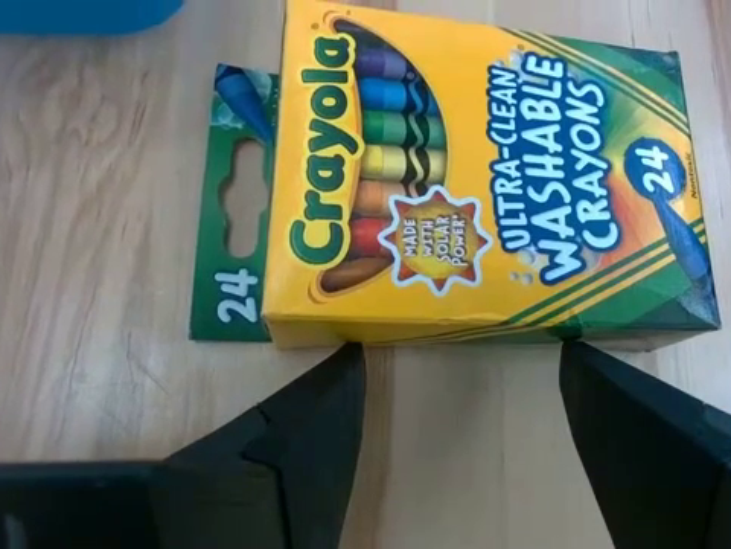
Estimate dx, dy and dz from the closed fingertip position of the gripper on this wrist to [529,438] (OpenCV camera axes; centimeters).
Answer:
(1.8, 2.0, 0.9)

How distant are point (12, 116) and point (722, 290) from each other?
0.193 m

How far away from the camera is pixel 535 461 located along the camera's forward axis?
115mm

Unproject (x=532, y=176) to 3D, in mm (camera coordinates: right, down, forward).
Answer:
(36, -21, 103)

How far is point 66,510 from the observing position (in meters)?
0.039

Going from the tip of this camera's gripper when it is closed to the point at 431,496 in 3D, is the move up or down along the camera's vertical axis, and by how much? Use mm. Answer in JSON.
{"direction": "down", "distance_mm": 31}

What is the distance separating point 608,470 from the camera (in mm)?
80

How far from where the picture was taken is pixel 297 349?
11.7 centimetres

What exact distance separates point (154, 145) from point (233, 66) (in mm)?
30

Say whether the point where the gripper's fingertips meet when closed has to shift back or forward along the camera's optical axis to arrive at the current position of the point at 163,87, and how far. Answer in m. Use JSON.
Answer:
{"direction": "forward", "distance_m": 0.024}

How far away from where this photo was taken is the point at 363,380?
9.8 centimetres

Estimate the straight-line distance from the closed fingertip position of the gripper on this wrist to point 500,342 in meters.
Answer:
0.014

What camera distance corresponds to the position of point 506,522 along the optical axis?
11.1 cm

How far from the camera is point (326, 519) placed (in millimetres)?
78

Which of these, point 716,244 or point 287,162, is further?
point 716,244

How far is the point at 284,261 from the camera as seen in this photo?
95 mm

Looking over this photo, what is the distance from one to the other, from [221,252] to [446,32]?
73 millimetres

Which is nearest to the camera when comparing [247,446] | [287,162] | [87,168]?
[247,446]

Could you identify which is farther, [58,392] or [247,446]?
[58,392]

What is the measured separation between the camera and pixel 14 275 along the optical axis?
0.117 meters

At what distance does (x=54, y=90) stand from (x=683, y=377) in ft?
0.583

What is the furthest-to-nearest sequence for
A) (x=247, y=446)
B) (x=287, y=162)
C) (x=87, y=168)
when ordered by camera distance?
(x=87, y=168), (x=287, y=162), (x=247, y=446)

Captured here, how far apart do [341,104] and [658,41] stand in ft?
0.405

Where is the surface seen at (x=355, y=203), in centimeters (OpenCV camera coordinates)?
(-0.2, -1.4, 9.8)

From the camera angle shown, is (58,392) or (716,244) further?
(716,244)

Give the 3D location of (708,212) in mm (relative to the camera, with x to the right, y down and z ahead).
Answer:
(105, -19, 139)

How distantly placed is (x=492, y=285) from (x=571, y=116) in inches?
1.79
